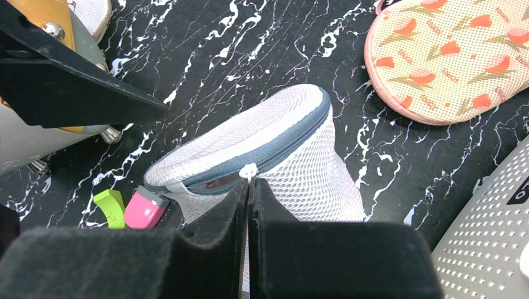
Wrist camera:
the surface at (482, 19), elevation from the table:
0.046 metres
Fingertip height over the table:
0.203 metres
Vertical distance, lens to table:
0.348 metres
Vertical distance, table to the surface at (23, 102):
0.248 metres
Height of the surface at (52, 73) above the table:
0.257 metres
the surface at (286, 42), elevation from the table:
0.000 metres
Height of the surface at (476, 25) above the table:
0.046 metres
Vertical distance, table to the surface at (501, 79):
0.040 metres
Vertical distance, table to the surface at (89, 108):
0.228 metres
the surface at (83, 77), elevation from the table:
0.248 metres
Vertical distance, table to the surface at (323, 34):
0.000 metres
